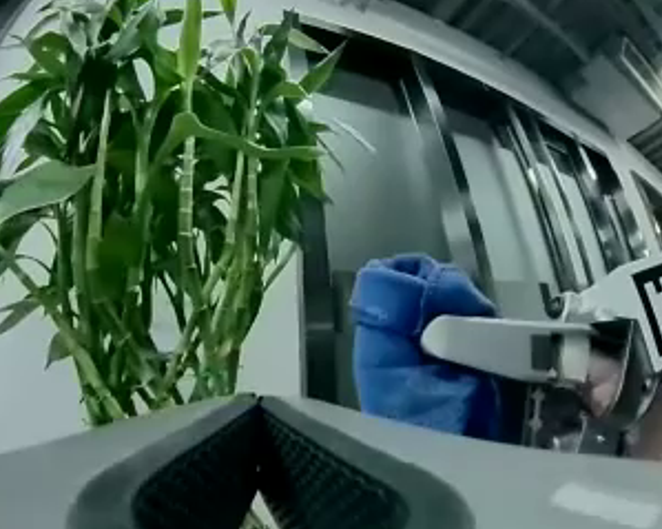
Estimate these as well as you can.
How distant is the cloth near 399,361 from the spot at pixel 539,191 (cm)? Roughly is fine.
198 cm.
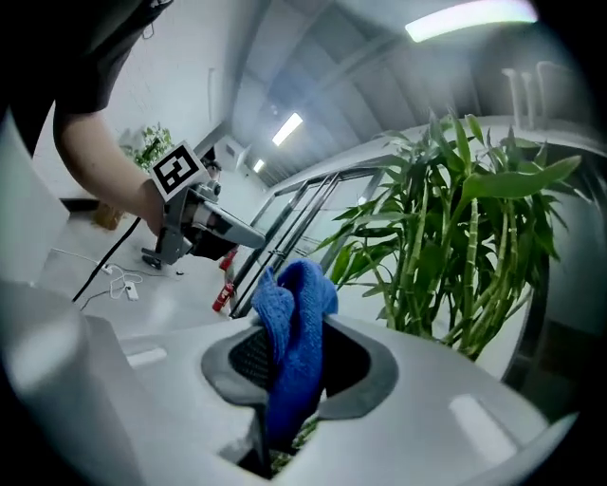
How distant is the spot at pixel 316,186 from the spot at pixel 297,338 (cm)? Roughly is fine.
257 cm.
